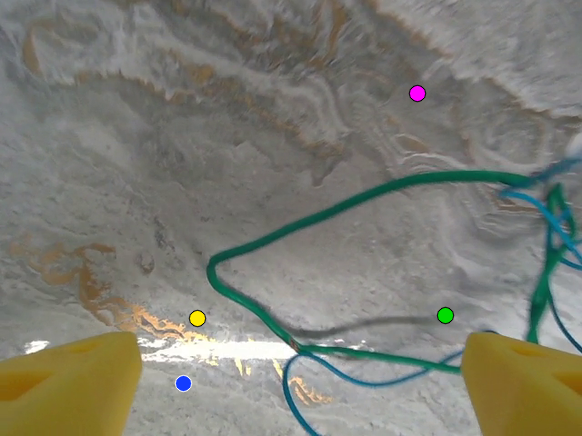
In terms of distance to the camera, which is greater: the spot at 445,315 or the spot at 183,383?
The spot at 445,315
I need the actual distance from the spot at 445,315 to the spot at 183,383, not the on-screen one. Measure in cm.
About 11.1 cm
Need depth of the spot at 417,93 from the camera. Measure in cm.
About 13.3 cm
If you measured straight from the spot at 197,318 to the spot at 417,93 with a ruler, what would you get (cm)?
About 11.4 cm
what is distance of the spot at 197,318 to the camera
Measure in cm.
About 12.2 cm
